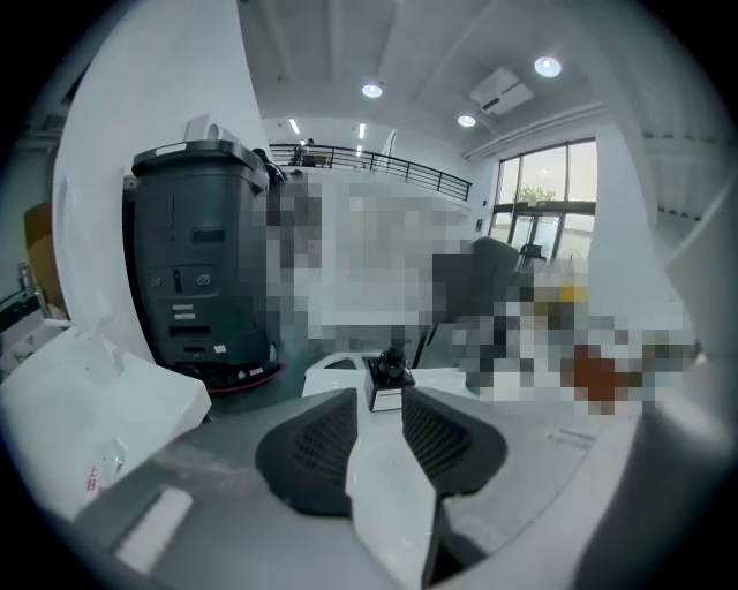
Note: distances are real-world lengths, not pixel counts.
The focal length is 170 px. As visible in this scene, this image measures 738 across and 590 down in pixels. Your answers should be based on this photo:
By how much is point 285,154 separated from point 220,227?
17.198 feet

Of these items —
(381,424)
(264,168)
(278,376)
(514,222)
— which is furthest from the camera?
(514,222)

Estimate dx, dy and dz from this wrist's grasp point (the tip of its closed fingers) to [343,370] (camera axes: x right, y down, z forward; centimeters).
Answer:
(-6.5, 8.3, 21.2)

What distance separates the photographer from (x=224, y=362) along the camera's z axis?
577 millimetres

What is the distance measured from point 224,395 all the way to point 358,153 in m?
5.772

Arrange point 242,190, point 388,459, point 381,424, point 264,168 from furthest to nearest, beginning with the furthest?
point 264,168
point 242,190
point 381,424
point 388,459

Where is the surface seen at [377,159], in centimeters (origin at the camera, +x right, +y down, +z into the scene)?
(14.1, -397.9, 414.6)

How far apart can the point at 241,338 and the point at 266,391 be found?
0.274 meters

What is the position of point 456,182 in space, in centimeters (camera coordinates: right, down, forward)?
(249.9, -353.7, 436.7)

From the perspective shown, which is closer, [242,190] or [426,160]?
[242,190]

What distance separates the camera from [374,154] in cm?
407.9

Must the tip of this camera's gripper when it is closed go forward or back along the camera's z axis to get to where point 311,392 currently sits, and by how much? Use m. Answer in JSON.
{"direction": "forward", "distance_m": 0.156}

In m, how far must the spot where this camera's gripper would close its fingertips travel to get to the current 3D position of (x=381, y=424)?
0.186

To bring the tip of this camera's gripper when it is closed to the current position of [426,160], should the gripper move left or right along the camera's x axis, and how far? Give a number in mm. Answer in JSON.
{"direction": "right", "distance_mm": 1535}

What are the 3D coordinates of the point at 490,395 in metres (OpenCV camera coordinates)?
(0.245, 0.199, 0.295)

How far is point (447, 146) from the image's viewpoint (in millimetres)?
3928

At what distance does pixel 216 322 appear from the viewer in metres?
0.529

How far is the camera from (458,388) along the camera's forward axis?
31.8 cm

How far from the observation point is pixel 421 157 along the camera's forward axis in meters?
4.103

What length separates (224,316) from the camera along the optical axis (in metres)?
0.543

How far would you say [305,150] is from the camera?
146.73 inches

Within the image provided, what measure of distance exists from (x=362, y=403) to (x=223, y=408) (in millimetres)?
723

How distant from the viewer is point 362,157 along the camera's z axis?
13.517 ft

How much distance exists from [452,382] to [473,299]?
484 mm

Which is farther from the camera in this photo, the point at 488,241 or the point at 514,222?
the point at 514,222

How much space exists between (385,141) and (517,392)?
603.3 centimetres
